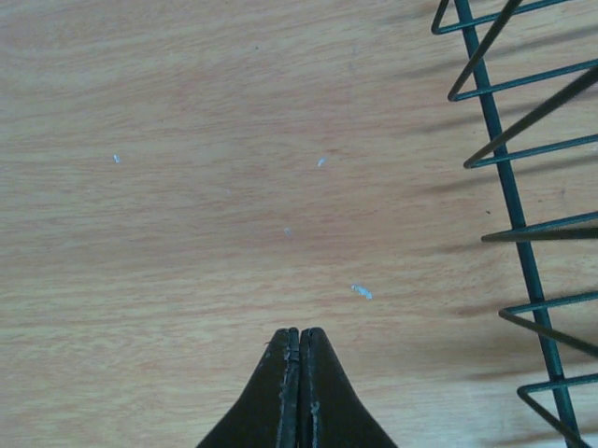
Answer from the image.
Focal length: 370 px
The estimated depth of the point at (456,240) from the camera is 154 millimetres.
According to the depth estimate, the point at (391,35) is 164 millimetres from the camera.
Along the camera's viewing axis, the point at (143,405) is 169 millimetres out.
